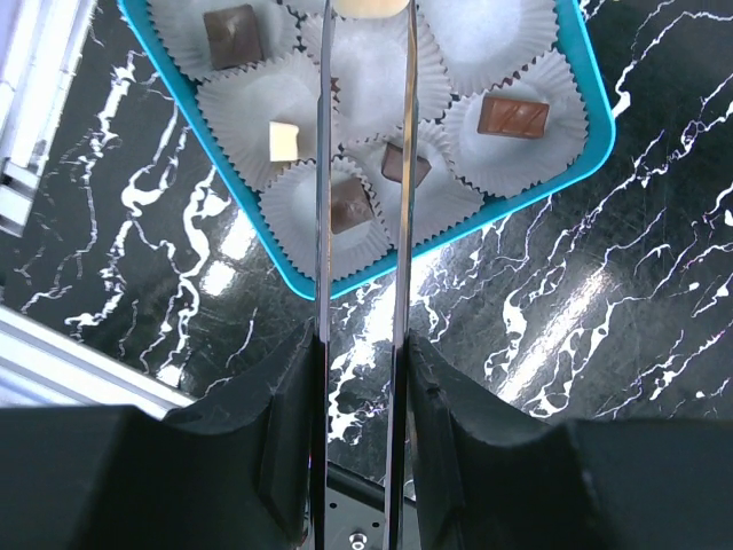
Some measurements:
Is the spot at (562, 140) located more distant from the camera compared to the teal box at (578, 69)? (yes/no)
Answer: Yes
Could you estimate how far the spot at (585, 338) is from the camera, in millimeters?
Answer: Approximately 315mm
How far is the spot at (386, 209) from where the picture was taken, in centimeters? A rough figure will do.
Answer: Approximately 27cm
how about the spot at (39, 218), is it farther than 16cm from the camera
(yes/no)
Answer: Yes
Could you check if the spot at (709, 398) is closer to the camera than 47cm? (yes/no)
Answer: Yes
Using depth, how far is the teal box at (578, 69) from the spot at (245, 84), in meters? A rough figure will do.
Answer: Approximately 0.17m
